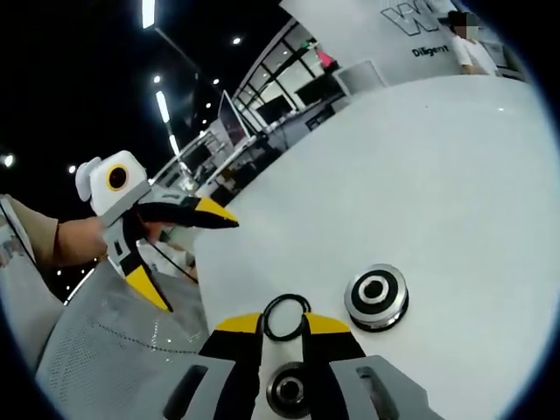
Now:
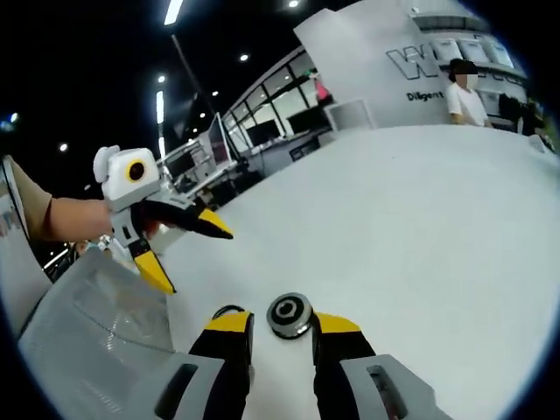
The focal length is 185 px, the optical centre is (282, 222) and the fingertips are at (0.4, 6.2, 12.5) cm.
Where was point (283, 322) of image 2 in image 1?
[371, 310]
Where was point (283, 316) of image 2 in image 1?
[370, 301]
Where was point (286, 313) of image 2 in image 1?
[375, 296]
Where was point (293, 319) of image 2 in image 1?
[385, 305]
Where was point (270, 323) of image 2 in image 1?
[352, 311]
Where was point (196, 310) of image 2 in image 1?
[225, 306]
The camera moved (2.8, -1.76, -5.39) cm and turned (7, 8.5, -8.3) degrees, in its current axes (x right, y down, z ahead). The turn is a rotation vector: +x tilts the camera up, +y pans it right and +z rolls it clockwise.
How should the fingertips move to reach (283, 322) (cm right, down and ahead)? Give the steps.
In image 1: (371, 310)
Lens distortion: too large to triangulate
Estimated depth ≈ 14.4 cm
Right of the camera ≈ 0.2 cm
Down from the camera ≈ 8.6 cm
From the fingertips = (right, down, depth) - fingertips = (0.2, 8.6, 14.4) - (0.4, 6.2, 12.5) = (-0.2, 2.4, 1.9) cm
Between the fingers? no
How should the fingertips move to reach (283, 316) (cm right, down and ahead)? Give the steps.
In image 1: (370, 301)
Lens distortion: too large to triangulate
Estimated depth ≈ 14.8 cm
Right of the camera ≈ 0.1 cm
Down from the camera ≈ 8.2 cm
From the fingertips = (right, down, depth) - fingertips = (0.1, 8.2, 14.8) - (0.4, 6.2, 12.5) = (-0.3, 2.0, 2.3) cm
Between the fingers? no
